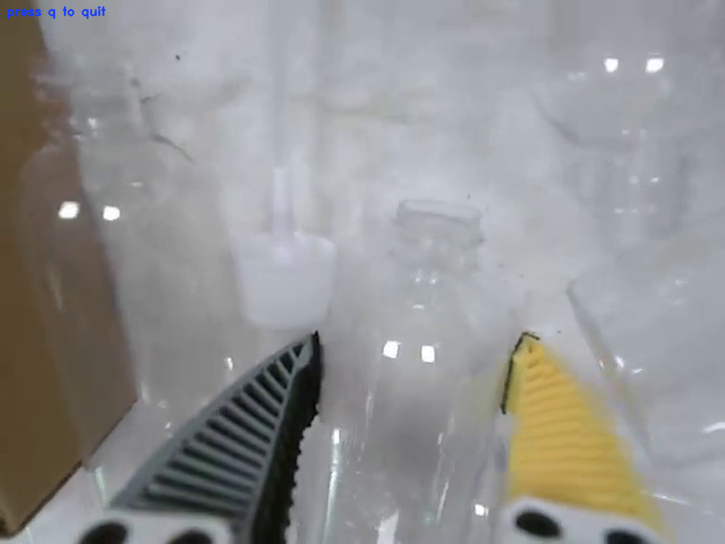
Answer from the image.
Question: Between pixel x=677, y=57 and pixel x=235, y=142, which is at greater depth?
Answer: pixel x=235, y=142

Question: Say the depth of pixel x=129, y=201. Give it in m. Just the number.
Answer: 0.141

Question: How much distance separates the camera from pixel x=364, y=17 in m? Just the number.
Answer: 0.116

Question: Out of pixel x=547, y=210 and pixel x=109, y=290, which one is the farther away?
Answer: pixel x=109, y=290

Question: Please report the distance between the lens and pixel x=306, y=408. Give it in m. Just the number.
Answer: 0.117

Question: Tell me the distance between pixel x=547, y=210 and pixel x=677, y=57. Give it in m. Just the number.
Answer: 0.040

